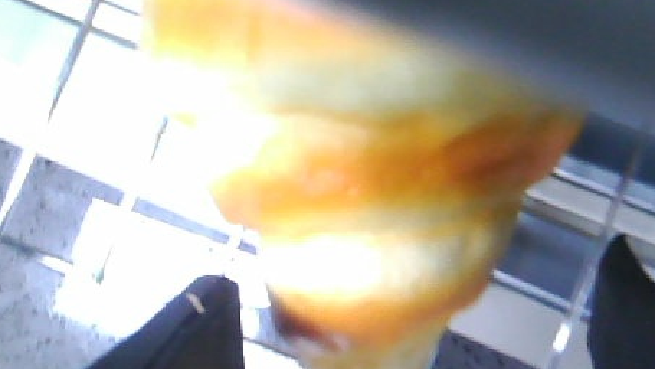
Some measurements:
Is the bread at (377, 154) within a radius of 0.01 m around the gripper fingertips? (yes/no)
no
